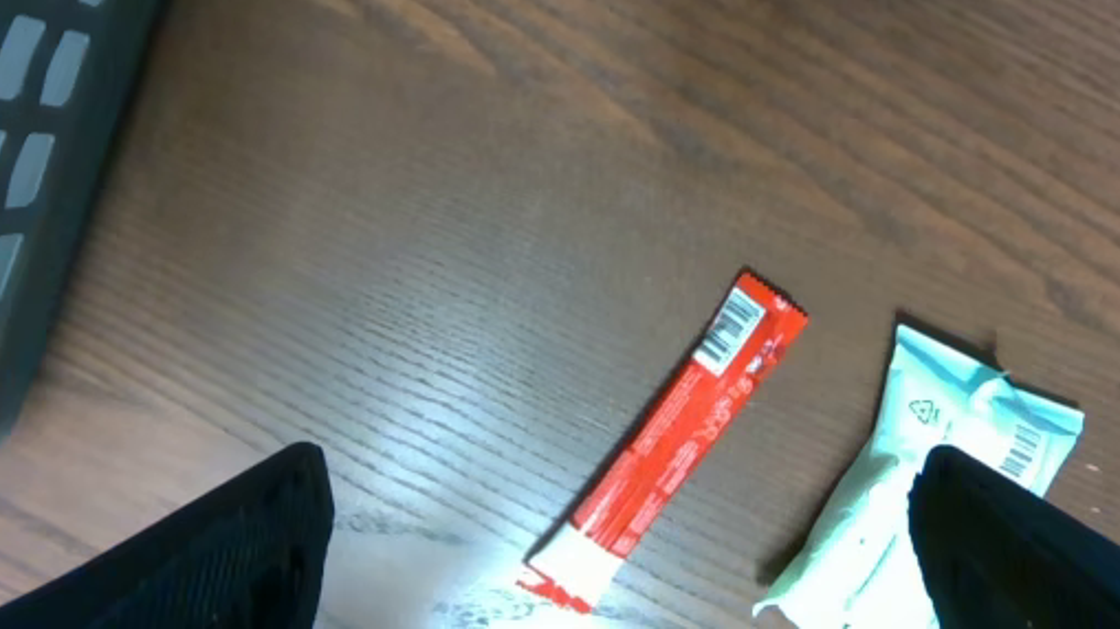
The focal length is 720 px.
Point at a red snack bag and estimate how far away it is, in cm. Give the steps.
Pixel: (758, 322)
Edges: (638, 430), (691, 469)
Span in the image = sqrt((691 - 638)^2 + (469 - 430)^2) = 66 px
Actual span ≈ 2.7 cm
Distance from the camera = focal length * actual span / span in the image = 720 * 2.7 / 66 = 29.5 cm
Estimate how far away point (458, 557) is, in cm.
29.7
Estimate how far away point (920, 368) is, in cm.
27.3
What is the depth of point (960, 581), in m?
0.084
